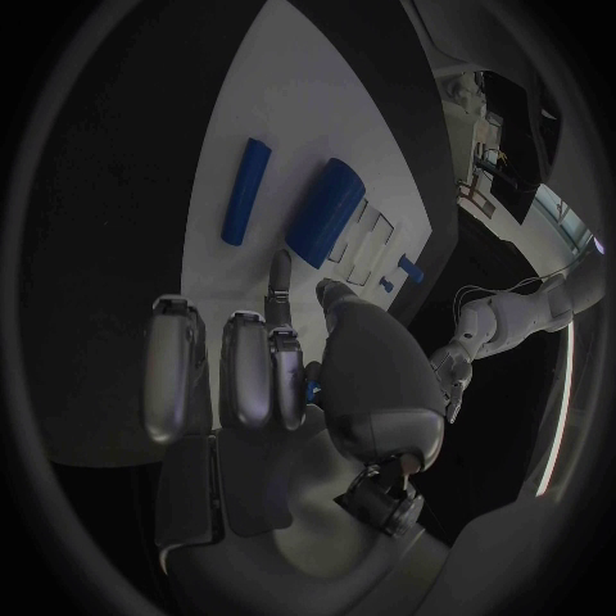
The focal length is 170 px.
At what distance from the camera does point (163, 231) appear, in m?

0.081

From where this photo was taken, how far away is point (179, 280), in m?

0.102

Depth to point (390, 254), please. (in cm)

22.5

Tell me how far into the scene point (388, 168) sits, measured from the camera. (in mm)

147

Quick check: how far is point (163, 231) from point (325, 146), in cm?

11.9

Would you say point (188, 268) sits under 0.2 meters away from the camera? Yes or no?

yes

